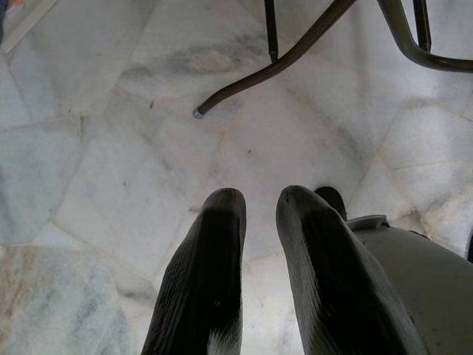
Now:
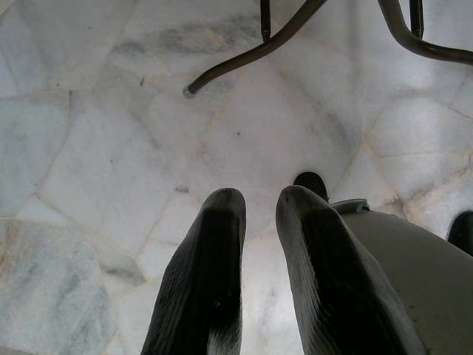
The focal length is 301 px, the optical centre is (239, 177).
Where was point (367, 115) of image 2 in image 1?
[378, 127]
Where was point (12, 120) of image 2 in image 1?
[26, 147]
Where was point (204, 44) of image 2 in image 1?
[211, 65]
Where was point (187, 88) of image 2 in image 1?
[196, 109]
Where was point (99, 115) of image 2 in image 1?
[111, 139]
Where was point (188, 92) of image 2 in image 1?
[197, 113]
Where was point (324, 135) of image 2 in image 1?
[336, 150]
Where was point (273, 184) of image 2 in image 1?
hidden
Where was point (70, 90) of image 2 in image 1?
[82, 116]
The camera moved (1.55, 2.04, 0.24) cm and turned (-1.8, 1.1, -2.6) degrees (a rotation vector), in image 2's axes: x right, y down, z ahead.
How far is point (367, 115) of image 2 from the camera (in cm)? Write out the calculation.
Match in image 1: (378, 127)
Lens distortion: small
Without the rotation = (378, 127) rotated by (1.8, -1.1, 2.6) degrees = (374, 124)
Shift in y = 124 - 115 = 9 px, too small to triangulate
Depth by eye ~ 63.9 cm
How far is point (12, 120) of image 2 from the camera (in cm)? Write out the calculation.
Match in image 1: (26, 147)
Lens distortion: small
Without the rotation = (26, 147) rotated by (1.8, -1.1, 2.6) degrees = (18, 127)
Shift in y = 127 - 120 = 7 px, too small to triangulate
Depth by eye ~ 82.9 cm
